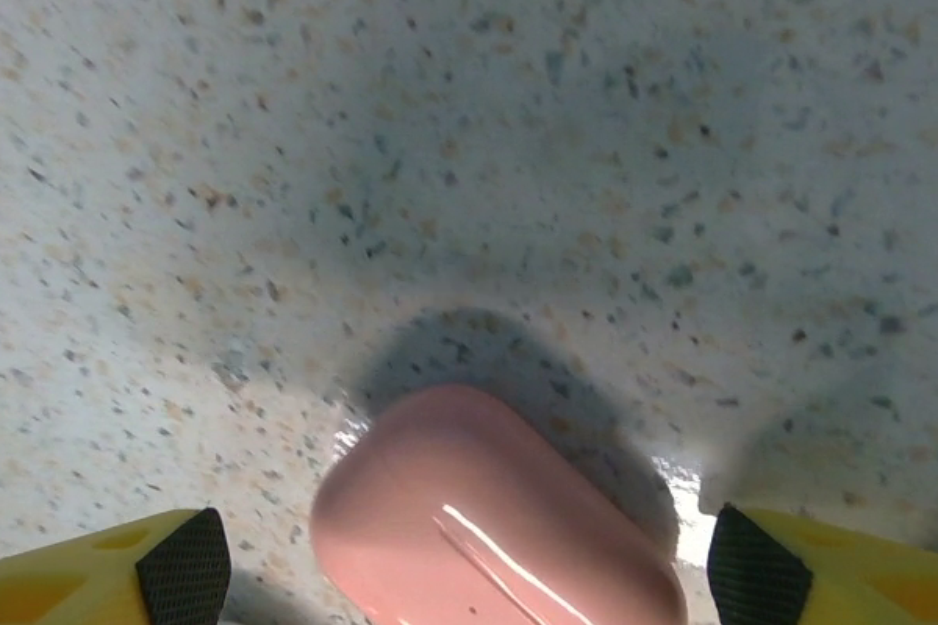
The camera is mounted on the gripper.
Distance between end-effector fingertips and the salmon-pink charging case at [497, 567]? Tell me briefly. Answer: approx 0.6 cm
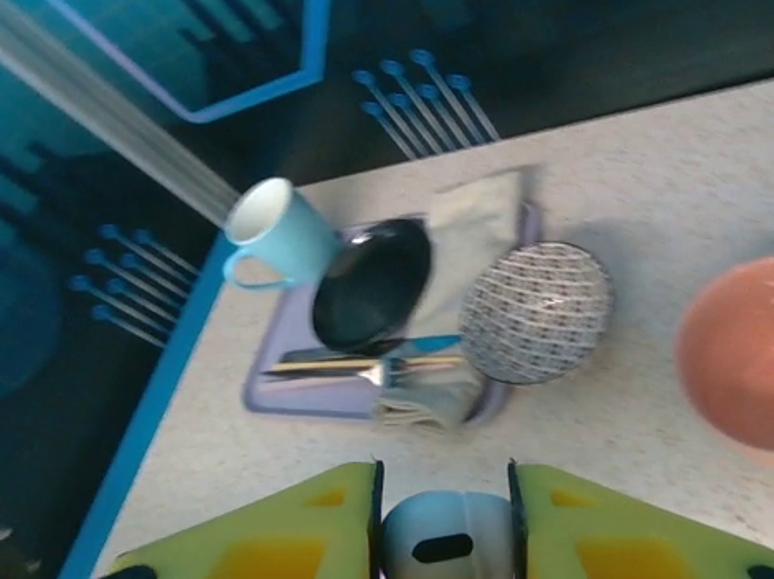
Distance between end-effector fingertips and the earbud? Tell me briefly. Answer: approx 1.3 cm
